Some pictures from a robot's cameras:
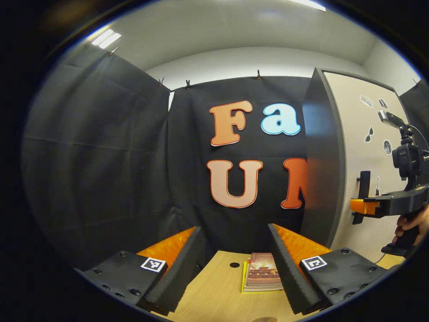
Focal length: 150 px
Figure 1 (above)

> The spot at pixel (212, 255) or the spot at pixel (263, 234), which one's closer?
spot at pixel (263, 234)
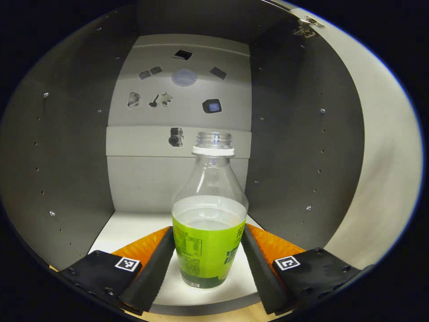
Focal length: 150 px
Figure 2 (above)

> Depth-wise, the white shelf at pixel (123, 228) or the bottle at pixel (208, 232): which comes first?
bottle
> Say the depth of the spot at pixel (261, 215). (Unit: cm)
29.5
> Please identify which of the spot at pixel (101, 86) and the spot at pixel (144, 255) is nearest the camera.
spot at pixel (144, 255)
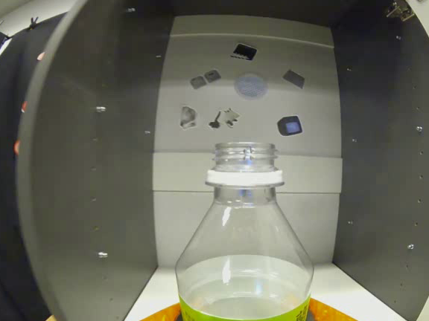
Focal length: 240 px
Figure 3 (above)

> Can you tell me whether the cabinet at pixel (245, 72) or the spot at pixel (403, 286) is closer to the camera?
spot at pixel (403, 286)
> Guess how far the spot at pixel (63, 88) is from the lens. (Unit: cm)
16.8
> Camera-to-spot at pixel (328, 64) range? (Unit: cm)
43.7
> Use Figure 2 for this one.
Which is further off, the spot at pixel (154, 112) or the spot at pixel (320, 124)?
spot at pixel (154, 112)
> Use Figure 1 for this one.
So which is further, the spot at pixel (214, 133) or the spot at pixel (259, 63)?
spot at pixel (259, 63)
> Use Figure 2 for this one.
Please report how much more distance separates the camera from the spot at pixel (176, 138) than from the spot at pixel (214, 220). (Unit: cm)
20.1
